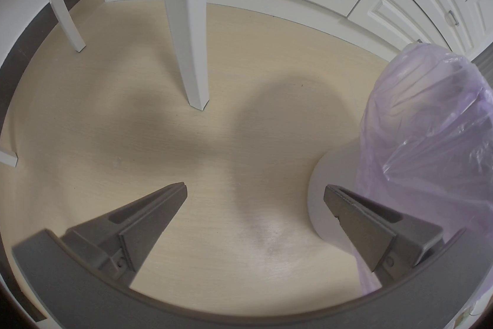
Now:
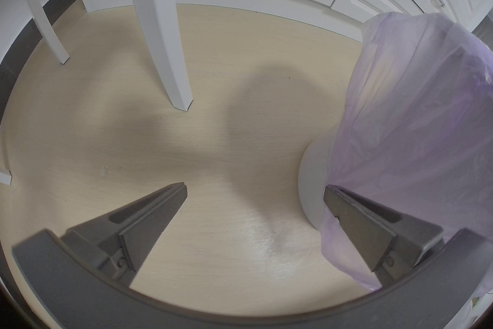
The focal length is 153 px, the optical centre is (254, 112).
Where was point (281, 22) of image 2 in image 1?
[298, 29]
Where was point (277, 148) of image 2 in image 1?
[285, 153]
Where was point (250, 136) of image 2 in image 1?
[261, 140]
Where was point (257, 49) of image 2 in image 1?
[273, 55]
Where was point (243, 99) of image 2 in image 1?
[257, 103]
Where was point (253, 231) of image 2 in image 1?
[256, 230]
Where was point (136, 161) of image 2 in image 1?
[150, 155]
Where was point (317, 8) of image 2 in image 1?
[334, 18]
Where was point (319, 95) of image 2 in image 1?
[329, 104]
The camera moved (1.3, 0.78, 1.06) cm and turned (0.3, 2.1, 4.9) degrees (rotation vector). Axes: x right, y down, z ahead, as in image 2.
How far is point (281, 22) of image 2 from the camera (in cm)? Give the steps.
In image 1: (298, 29)
Lens distortion: too large to triangulate
Depth by eye ≈ 42.2 cm
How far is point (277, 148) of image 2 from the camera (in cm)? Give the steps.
In image 1: (285, 153)
Lens distortion: small
With the camera's turn undone = (285, 153) rotated by (-0.3, -2.1, -4.9) degrees = (283, 151)
Shift in x = 283 - 277 = 6 px, too small to triangulate
Depth by eye ≈ 24.0 cm
